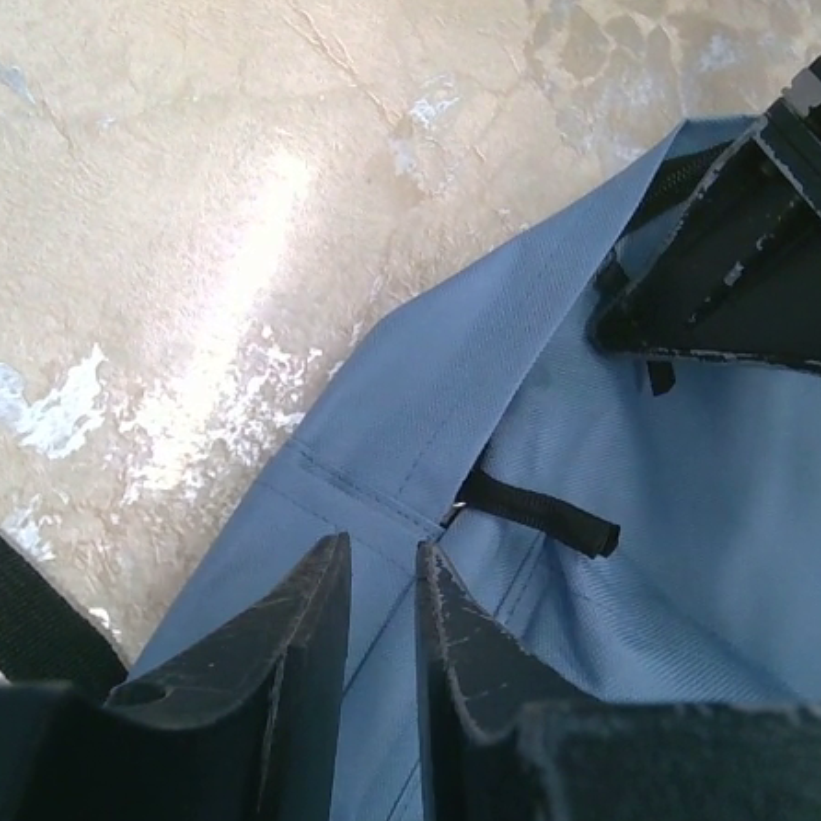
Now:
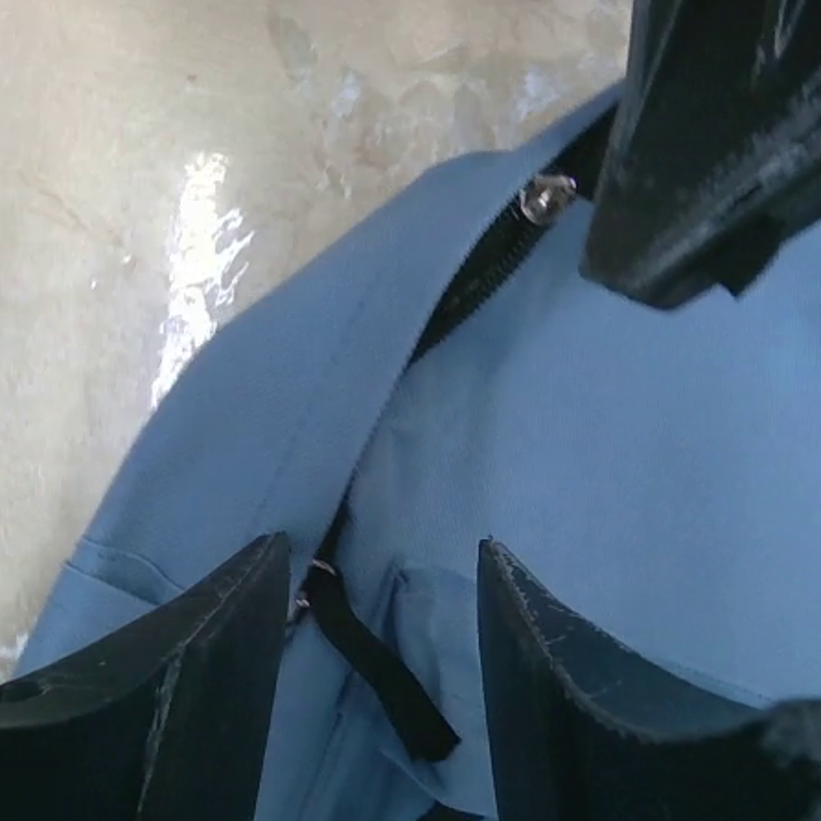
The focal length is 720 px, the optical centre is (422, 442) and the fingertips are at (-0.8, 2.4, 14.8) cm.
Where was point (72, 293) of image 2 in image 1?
[303, 100]
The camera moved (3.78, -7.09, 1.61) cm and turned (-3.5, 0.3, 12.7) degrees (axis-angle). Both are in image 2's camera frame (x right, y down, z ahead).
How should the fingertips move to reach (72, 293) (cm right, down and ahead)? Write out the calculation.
Match in image 1: (303, 100)
Lens distortion: small
With the camera's turn undone = (303, 100) rotated by (3.5, -0.3, -12.7) degrees = (216, 81)
Parallax in y = 81 - 293 = -212 px
Pixels from centre = 81 - 442 = -361 px
Depth = (focal length · move down - pixels from centre · move ahead) / parallax = (720 · (-7.09) - (-361) · 1.61) / (-212) = (-5104.8 - (-581.21)) / (-212) = -4523.59 / (-212) = 21.3 cm
Right of the camera = (x - centre x) · depth / focal length = (72 - 422) · 21.3 / 720 = -10.4 cm
Down from the camera = (y - centre y) · depth / focal length = (293 - 442) · 21.3 / 720 = -4.4 cm
From the fingertips = (right, down, depth) - fingertips = (-10.4, -4.4, 21.3) - (-0.8, 2.4, 14.8) = (-9.6, -6.8, 6.5) cm
Between the fingers? no
